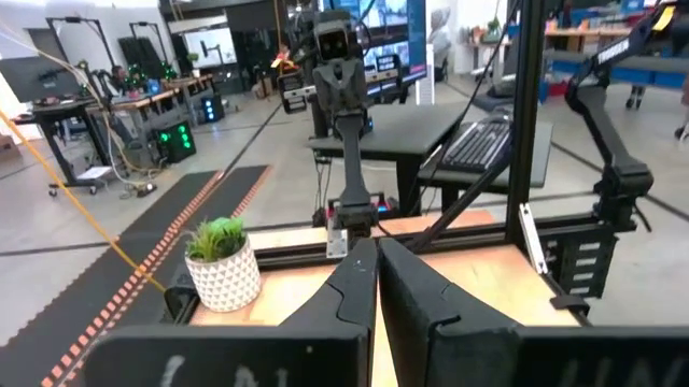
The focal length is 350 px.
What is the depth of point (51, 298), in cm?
222.0
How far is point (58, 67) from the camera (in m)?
3.718
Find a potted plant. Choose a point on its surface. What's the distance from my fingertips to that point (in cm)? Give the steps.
Where the fingertips would meet: pixel (379, 257), depth: about 11.0 cm
Potted plant: pixel (219, 257), depth: about 68.8 cm
Forward = object depth - fingertip depth = 68.8 - 11.0 = 57.8 cm
Right of the fingertips: about -26.4 cm
Down from the fingertips: about 10.1 cm
Distance = sqrt(forward^2 + right^2 + down^2) = sqrt(57.8^2 + (-26.4)^2 + 10.1^2) = 64.3 cm
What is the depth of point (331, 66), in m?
0.488
